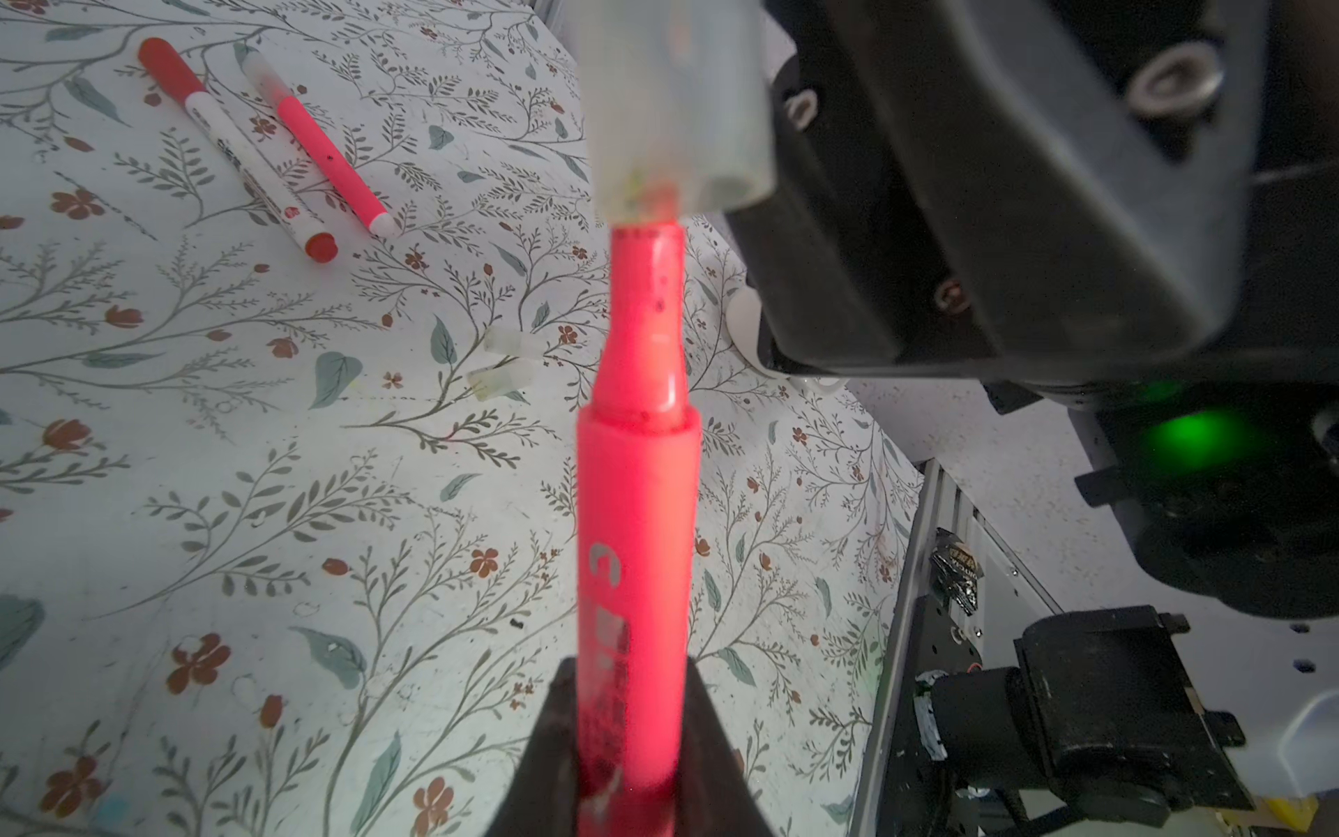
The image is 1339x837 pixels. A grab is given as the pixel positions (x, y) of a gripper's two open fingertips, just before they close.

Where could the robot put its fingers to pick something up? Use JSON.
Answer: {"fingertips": [[264, 146], [349, 144]]}

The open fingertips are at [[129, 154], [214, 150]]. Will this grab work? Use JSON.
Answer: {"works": false, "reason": "finger_hits_object"}

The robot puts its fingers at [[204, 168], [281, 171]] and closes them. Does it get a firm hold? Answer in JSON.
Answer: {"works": true}

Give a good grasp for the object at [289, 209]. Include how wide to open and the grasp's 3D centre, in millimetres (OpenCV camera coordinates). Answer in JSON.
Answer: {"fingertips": [[201, 165], [272, 157]], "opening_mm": 36, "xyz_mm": [-218, -132, 261]}

